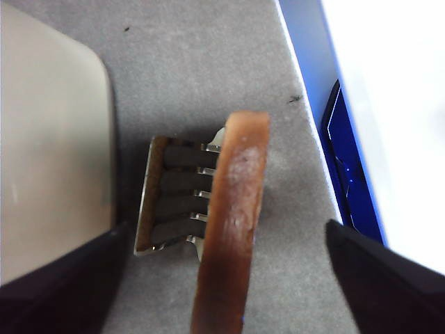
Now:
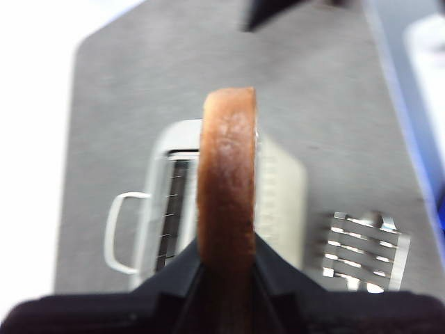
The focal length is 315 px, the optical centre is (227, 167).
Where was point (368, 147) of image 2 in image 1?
[212, 15]
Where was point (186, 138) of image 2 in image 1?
out of view
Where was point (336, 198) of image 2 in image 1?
[171, 114]
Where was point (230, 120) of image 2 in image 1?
moved
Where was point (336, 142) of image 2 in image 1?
[161, 13]
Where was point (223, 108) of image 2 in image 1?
moved
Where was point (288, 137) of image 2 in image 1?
[86, 14]
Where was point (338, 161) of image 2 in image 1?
[167, 48]
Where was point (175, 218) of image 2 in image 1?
out of view
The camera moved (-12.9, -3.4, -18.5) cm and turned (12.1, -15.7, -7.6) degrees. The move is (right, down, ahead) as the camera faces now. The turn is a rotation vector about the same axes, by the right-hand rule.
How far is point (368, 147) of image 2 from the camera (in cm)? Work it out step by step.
Match in image 1: (212, 15)
Lens distortion: small
With the camera's turn undone = (212, 15) rotated by (-12.1, 15.7, 7.6) degrees = (313, 92)
Disparity in x = 313 − 368 = -55 px
Pixels from centre = 313 − 227 = 86 px
Depth = (focal length × move right − pixels from centre × move ahead) / disparity = (315 × (-12.9) − 86 × (-18.5)) / (-55) = (-4063.5 − (-1591)) / (-55) = -2472.5 / (-55) = 45.0 cm
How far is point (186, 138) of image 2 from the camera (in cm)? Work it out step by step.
Match in image 1: out of view, so can't triangulate
Depth ≈ 39.5 cm
